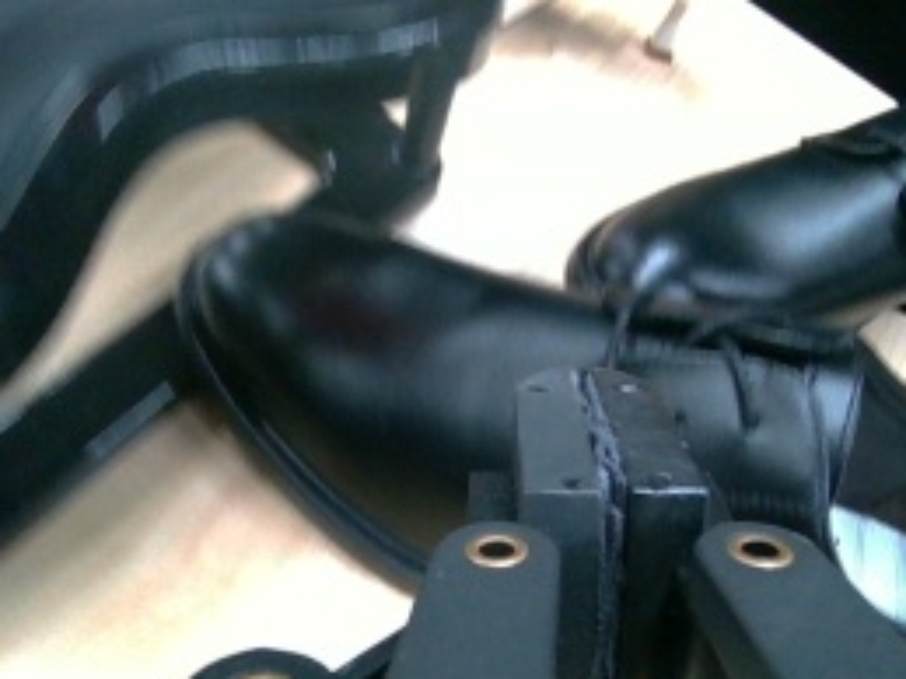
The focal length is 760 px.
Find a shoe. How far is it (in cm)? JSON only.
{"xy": [897, 218], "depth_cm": 29.7}
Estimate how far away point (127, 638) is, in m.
0.211
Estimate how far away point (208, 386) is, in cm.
24.3
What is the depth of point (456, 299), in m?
0.214
